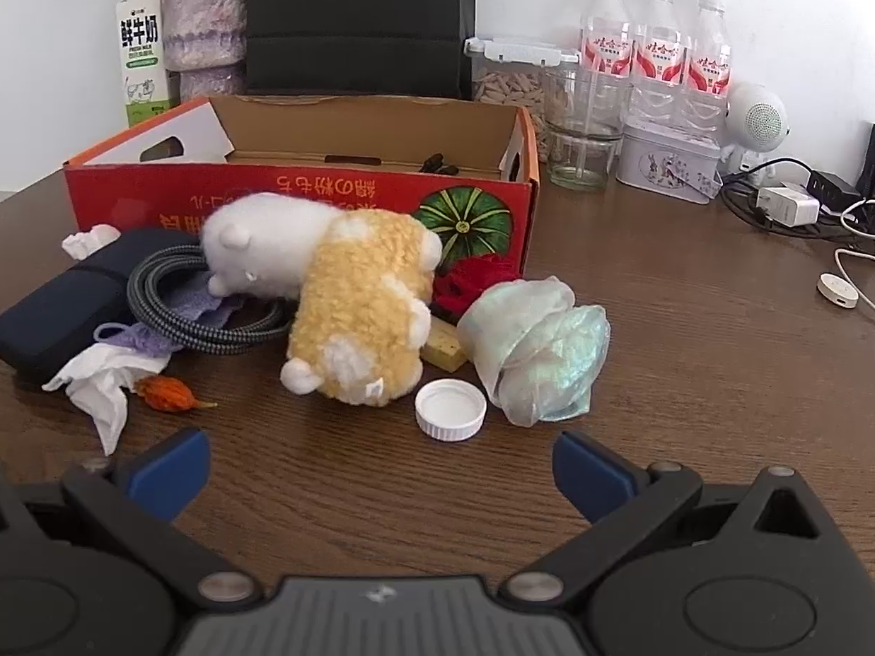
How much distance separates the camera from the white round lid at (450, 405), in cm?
Around 22.3 cm.
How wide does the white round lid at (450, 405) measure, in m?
0.029 m wide.
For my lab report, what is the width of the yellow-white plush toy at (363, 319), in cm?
Around 5.6 cm across.
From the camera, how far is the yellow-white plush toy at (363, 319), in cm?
Estimated at 20.5 cm.
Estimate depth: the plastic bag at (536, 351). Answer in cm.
I'd say 20.2 cm.
